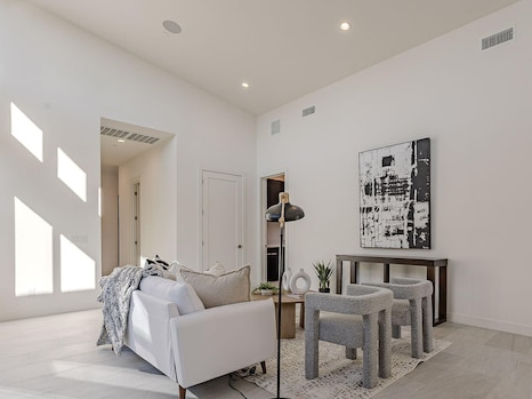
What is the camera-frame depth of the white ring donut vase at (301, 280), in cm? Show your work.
Edges: (300, 268), (300, 295)
Real span across the line of sight ≈ 30.0 cm
Span in the image = 295 - 268 = 27 px
Focal length ≈ 340 px
Distance from the camera = focal length · real span / span in the image = 340 · 30.0 / 27 = 377.8 cm
